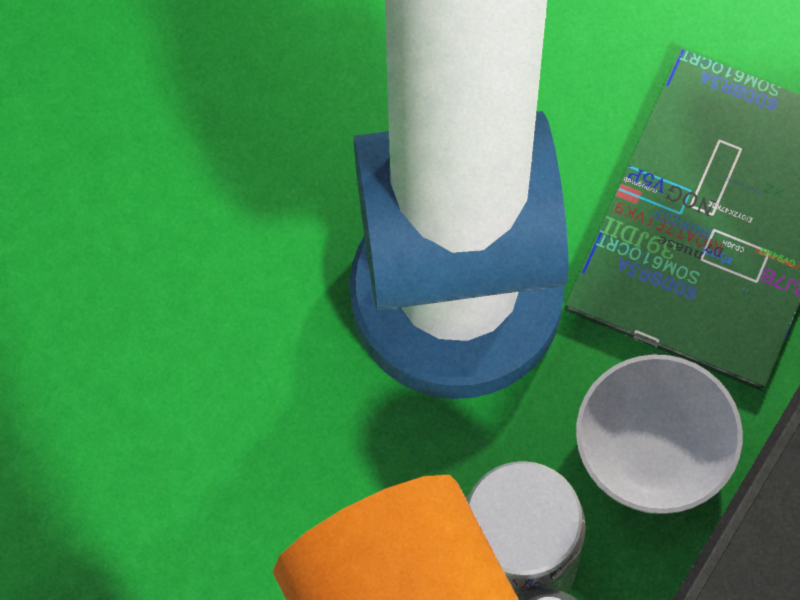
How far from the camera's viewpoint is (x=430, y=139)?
1.32m

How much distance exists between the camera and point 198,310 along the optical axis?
5.399 feet

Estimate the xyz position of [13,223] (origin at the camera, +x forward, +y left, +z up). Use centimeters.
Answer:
(166.9, 26.2, 5.2)

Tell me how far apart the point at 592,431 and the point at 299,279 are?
0.732ft

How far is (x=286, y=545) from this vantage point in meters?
1.59

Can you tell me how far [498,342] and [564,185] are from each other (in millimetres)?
139

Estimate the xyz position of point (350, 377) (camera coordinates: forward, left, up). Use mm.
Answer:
(1628, 33, -51)

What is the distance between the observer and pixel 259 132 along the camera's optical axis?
1.69m

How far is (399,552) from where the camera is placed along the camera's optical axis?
1038mm

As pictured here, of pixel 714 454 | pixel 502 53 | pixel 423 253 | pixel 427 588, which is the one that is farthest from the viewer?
pixel 714 454

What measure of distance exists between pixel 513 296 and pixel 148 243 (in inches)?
10.20

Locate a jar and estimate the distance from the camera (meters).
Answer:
(531, 524), 1.480 meters

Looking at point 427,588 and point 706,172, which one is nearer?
point 427,588

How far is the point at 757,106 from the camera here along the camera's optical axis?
168.3cm

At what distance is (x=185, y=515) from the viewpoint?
5.234 feet

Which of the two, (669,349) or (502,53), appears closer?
(502,53)

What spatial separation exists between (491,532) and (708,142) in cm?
35.1

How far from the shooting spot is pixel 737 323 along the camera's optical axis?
1.63m
